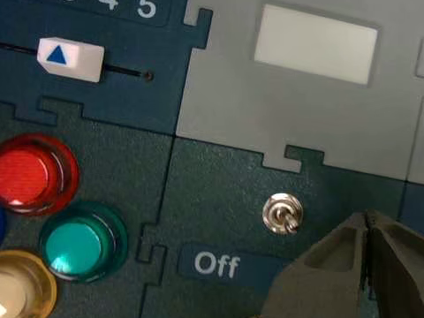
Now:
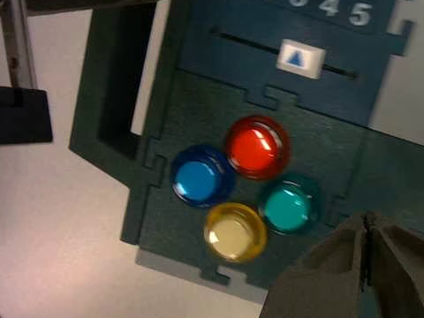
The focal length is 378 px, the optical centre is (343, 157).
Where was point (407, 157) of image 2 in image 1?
[227, 165]
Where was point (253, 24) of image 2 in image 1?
[13, 24]
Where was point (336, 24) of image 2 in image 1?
[121, 18]
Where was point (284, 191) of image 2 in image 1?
[74, 225]
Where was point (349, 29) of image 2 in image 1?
[137, 23]
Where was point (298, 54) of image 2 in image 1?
[61, 50]
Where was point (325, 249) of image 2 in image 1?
on the gripper
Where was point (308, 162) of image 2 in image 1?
[105, 185]
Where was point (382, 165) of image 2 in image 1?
[197, 178]
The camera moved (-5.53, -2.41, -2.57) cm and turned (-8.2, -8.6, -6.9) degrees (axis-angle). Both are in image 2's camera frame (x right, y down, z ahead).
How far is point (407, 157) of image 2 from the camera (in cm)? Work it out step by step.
Same point in image 1: (227, 165)
Lens distortion: small
With the camera's turn undone = (227, 165) rotated by (8.2, 8.6, 6.9) degrees = (289, 101)
Shift in x = 289 - 407 = -118 px
Pixels from centre = 289 - 343 = -54 px
Depth = (focal length * move right - pixels from centre * move ahead) / shift = (378 * (-5.53) - (-54) * (-2.57)) / (-118) = (-2090.34 - 138.78) / (-118) = -2229.12 / (-118) = 18.9 cm
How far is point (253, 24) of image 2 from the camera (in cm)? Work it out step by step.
Same point in image 1: (13, 24)
Lens distortion: too large to triangulate
Estimated depth ≈ 18.0 cm
